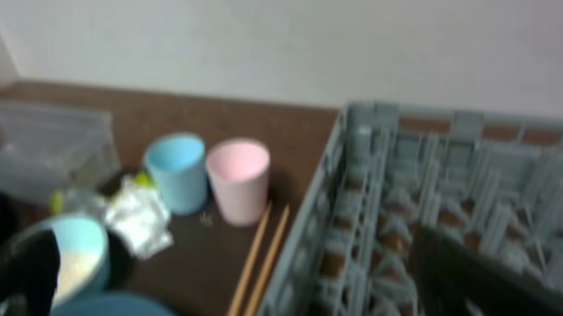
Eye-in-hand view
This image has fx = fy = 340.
Query: A hand reaching in from which edge of the photo is more likely to knock the light-blue cup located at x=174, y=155, right or left?
Result: left
Query: What sign is the light-blue cup's horizontal offset from centre if leftward counts as positive, negative or positive?
Result: positive
